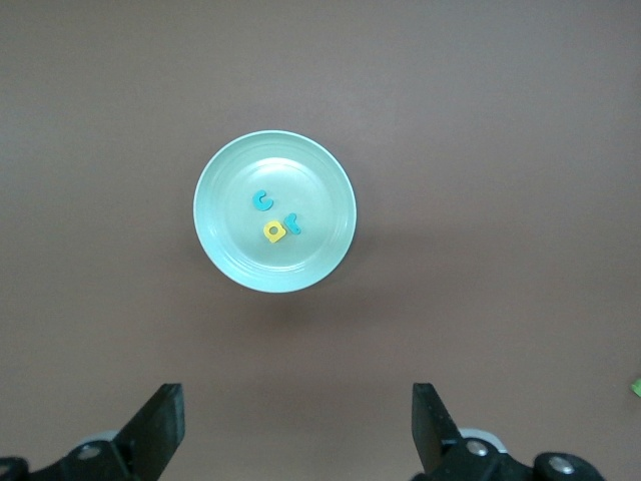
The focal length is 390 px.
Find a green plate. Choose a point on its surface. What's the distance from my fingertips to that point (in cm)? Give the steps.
Where the fingertips would meet: pixel (299, 391), depth ≈ 16.4 cm
Green plate: pixel (303, 182), depth ≈ 48.0 cm
Ahead = object depth - fingertip depth = 48.0 - 16.4 = 31.6 cm
Right of the fingertips ≈ -1.4 cm
Down from the fingertips ≈ -13.9 cm
Straight-line distance = √(ahead² + right² + down²) = √(31.6² + (-1.4)² + (-13.9)²) = 34.6 cm
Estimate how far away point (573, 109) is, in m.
0.466
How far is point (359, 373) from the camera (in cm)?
53.3
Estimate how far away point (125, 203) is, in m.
0.493
